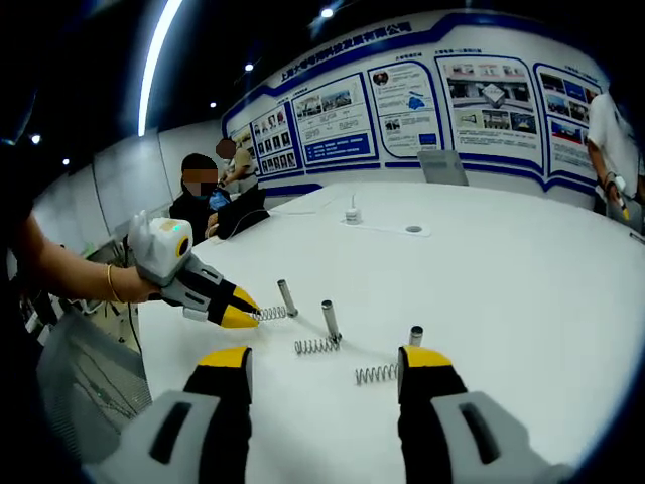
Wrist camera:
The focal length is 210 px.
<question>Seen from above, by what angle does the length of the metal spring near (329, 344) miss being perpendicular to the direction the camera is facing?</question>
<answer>Roughly 1°.</answer>
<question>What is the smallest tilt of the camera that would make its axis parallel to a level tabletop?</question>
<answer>Roughly 23°.</answer>
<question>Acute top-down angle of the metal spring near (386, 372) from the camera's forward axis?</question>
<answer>Roughly 84°.</answer>
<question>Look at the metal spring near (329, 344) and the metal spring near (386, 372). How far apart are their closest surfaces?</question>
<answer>Roughly 0.042 m.</answer>
